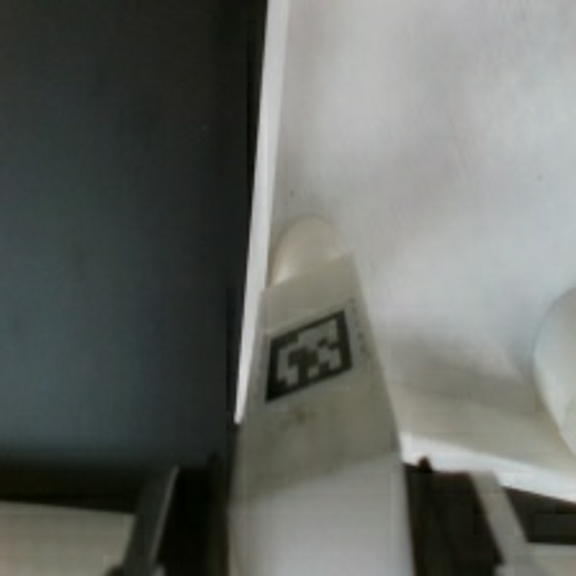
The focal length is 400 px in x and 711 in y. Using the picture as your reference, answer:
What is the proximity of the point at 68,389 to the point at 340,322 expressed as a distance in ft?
0.443

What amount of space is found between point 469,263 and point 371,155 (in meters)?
0.050

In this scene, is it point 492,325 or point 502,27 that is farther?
point 492,325

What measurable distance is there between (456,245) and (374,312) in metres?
0.037

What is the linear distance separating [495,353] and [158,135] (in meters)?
0.150

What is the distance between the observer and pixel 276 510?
0.076 metres

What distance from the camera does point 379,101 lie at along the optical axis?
15.7cm

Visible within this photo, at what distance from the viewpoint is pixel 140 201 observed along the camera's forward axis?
16.1 centimetres

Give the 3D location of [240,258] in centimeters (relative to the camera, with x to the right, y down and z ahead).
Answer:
(-2.1, -0.6, 16.7)

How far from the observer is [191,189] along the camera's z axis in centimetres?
16.1

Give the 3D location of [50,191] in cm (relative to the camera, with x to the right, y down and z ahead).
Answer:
(-9.4, -2.0, 15.9)

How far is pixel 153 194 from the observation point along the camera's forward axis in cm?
16.1

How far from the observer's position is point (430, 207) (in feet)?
0.542

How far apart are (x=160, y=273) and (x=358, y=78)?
3.55 inches

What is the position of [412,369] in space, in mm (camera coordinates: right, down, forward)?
(53, 21, 177)

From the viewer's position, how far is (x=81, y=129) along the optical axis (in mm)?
155

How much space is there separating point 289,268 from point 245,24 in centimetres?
5.5

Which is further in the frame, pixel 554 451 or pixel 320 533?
pixel 554 451

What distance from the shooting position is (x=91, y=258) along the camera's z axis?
0.164 m

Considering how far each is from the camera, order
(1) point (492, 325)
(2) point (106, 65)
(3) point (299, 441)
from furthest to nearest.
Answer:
(1) point (492, 325)
(2) point (106, 65)
(3) point (299, 441)

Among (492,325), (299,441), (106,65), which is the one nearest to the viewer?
(299,441)

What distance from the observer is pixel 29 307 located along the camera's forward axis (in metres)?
0.167
